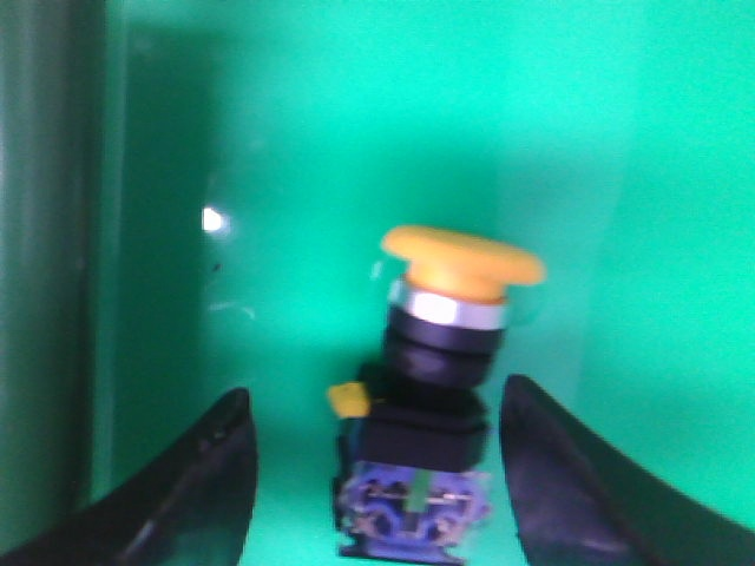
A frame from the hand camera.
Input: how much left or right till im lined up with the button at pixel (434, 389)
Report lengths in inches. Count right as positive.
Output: 0.4
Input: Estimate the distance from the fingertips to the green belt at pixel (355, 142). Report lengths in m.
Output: 0.063
